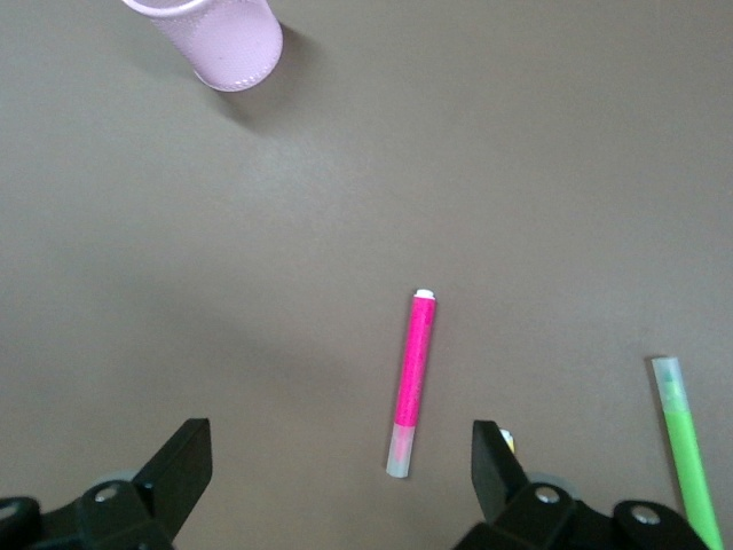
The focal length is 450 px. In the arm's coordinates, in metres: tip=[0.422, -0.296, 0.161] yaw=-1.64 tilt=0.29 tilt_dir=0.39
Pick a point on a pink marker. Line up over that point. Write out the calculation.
Pink marker: pixel (411, 378)
Where the gripper would land: (386, 402)
Offset right in the picture ≈ 0.019 m
Offset up in the picture ≈ 0.017 m
Picture right, in the arm's axes = (cos(yaw), sin(yaw)) = (cos(-1.64), sin(-1.64)) = (-0.069, -0.998)
Picture up, in the arm's axes = (-sin(yaw), cos(yaw)) = (0.998, -0.069)
Move = offset right * picture right + offset up * picture up = 0.019 * (-0.069, -0.998) + 0.017 * (0.998, -0.069) = (0.016, -0.020) m
Target = tip + move = (0.422, -0.296) + (0.016, -0.020) = (0.438, -0.316) m
Length of the move = sqrt(0.016^2 + (-0.020)^2) = 0.026 m
Lined up before moving (within 0.02 m)? 0.026 >= 0.02, so no
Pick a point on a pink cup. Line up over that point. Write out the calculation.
Pink cup: pixel (218, 41)
Where the gripper would land: (386, 402)
Offset right in the picture ≈ -0.103 m
Offset up in the picture ≈ 0.248 m
Picture right, in the arm's axes = (cos(yaw), sin(yaw)) = (cos(-1.64), sin(-1.64)) = (-0.069, -0.998)
Picture up, in the arm's axes = (-sin(yaw), cos(yaw)) = (0.998, -0.069)
Move = offset right * picture right + offset up * picture up = -0.103 * (-0.069, -0.998) + 0.248 * (0.998, -0.069) = (0.255, 0.086) m
Target = tip + move = (0.422, -0.296) + (0.255, 0.086) = (0.677, -0.210) m
Length of the move = sqrt(0.255^2 + 0.086^2) = 0.269 m
Lined up before moving (within 0.02 m)? 0.269 >= 0.02, so no
